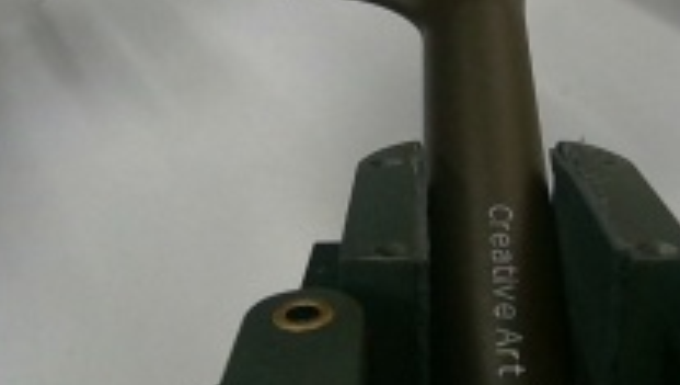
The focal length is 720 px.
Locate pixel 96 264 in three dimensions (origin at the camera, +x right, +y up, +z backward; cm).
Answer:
(-8.4, -2.6, -26.2)

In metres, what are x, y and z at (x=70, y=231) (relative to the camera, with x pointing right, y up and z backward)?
(-0.097, -0.015, -0.277)

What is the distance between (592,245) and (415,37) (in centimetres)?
20.5

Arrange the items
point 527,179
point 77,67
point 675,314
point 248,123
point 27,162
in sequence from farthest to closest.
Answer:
point 77,67
point 27,162
point 248,123
point 527,179
point 675,314

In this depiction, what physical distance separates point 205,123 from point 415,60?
3.36 inches

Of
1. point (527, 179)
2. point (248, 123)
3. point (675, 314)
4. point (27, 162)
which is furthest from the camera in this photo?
point (27, 162)

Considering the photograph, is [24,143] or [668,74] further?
[24,143]

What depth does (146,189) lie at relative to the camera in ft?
0.91

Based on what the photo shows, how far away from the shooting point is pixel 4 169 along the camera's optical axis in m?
0.31

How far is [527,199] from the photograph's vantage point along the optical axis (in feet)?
0.31

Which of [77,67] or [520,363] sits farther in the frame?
[77,67]

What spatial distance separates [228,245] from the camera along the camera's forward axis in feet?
0.81

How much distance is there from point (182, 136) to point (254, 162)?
0.04 m

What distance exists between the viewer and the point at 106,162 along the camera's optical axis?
29.3 cm

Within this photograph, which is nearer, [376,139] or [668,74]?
[668,74]

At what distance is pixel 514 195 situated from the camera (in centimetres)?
9.3

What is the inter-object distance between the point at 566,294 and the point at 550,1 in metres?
0.20

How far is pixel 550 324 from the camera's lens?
0.276ft

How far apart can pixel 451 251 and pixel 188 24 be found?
0.27 meters

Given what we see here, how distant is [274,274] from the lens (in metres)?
0.23

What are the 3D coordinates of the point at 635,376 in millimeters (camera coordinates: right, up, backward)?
(33, -20, -74)

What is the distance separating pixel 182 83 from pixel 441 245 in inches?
9.23

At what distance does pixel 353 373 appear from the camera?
0.07 meters
